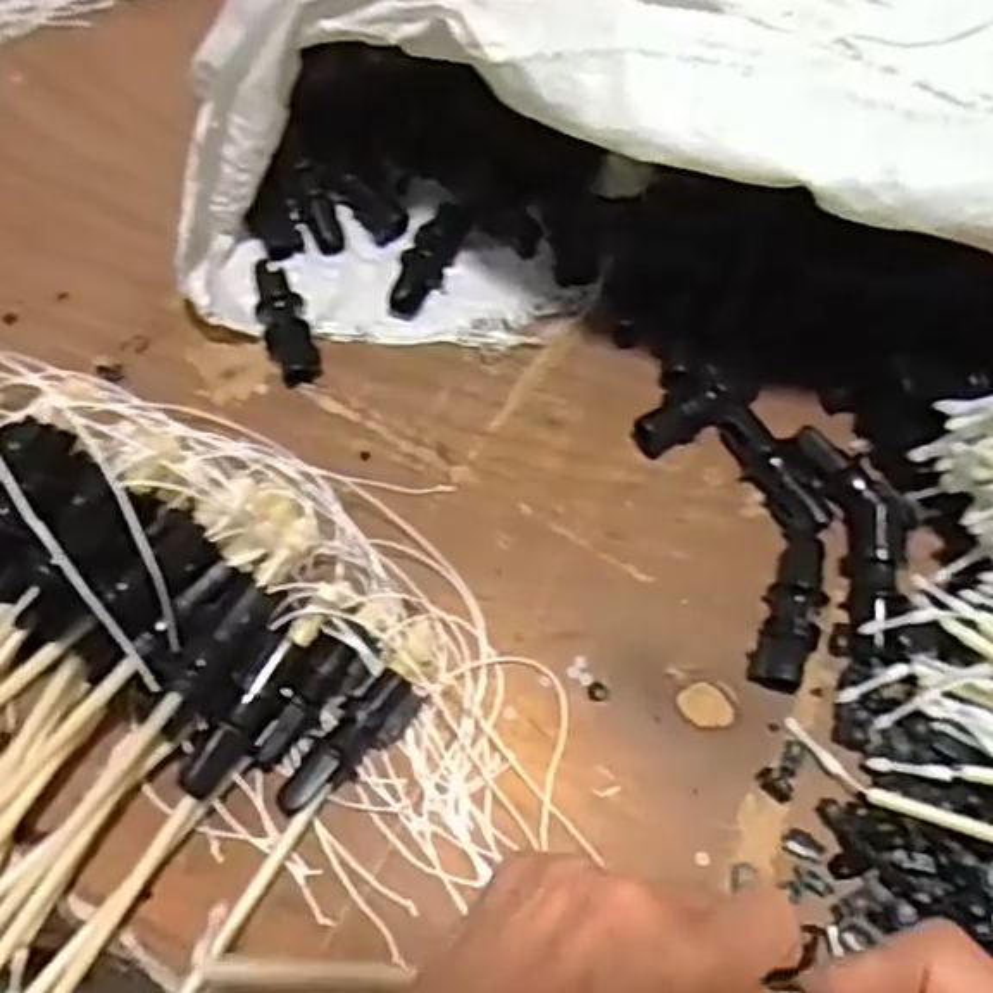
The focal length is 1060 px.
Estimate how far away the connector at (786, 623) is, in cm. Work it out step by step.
Opposite edges: (814, 536), (771, 689)
Physical size: about 6.8 cm
Size in pixels = sqrt((814 - 771)^2 + (689 - 536)^2) = 159 px
Depth = focal length * physical size / size in pixels = 1060 * 6.8 / 159 = 45.3 cm
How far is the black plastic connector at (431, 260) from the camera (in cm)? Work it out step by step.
Opposite edges: (457, 203), (397, 317)
Physical size: about 6.6 cm
Size in pixels = sqrt((457 - 397)^2 + (317 - 203)^2) = 129 px
Depth = focal length * physical size / size in pixels = 1060 * 6.6 / 129 = 54.2 cm
